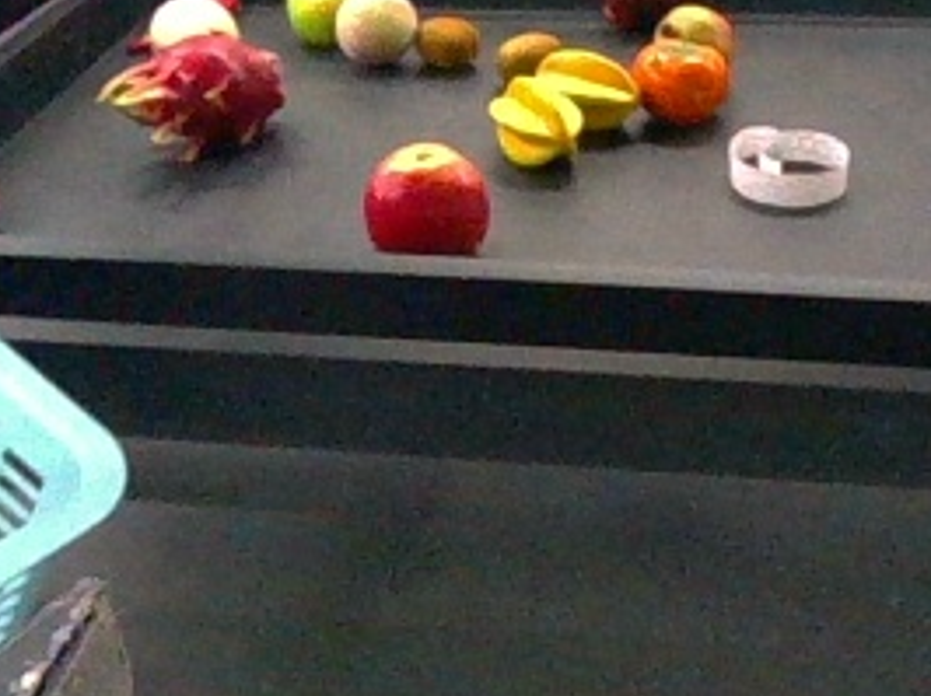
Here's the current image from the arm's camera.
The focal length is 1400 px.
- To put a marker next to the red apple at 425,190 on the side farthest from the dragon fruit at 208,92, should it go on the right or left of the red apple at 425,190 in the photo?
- right
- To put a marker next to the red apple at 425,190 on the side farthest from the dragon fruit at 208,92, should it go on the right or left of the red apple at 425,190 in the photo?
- right
